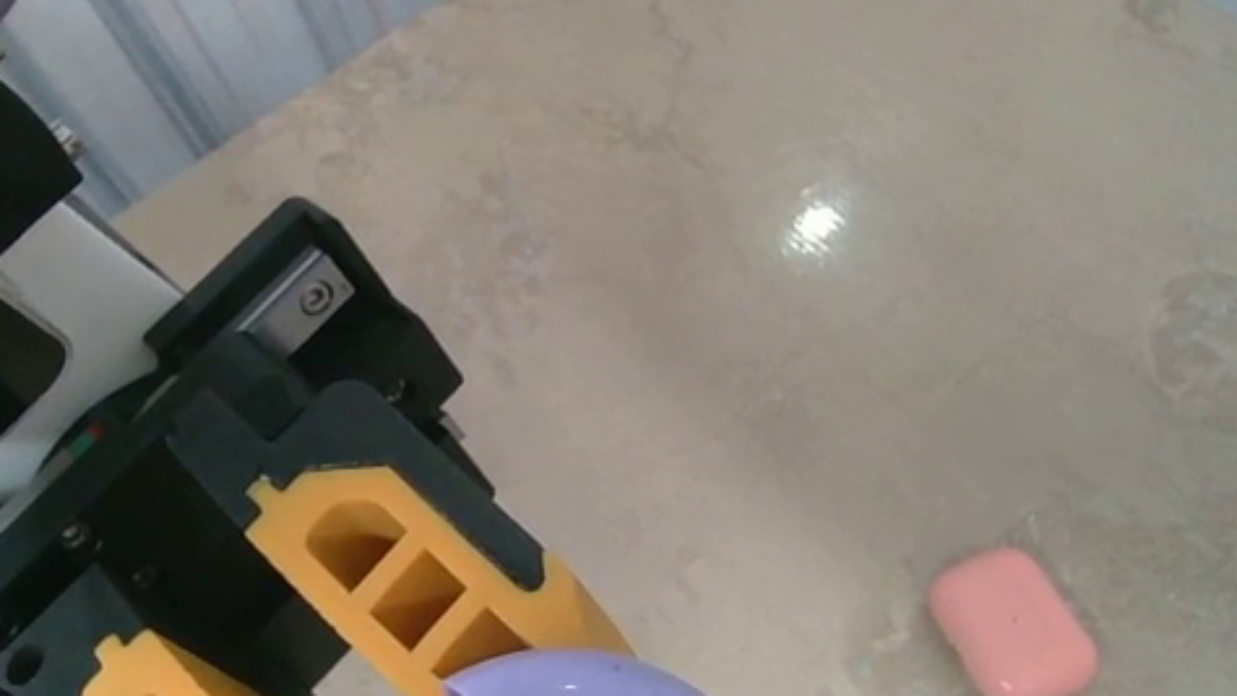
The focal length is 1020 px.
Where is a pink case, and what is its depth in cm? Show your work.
Location: (1016, 629)
Endpoints: (962, 664), (1064, 596)
Size in the image = √((1064 - 962)² + (664 - 596)²) = 123 px
True size ≈ 4.6 cm
Depth = focal length · true size / size in the image = 1020 · 4.6 / 123 = 38.1 cm
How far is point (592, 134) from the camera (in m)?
0.586
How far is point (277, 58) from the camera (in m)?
0.715
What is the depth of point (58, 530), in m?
0.144
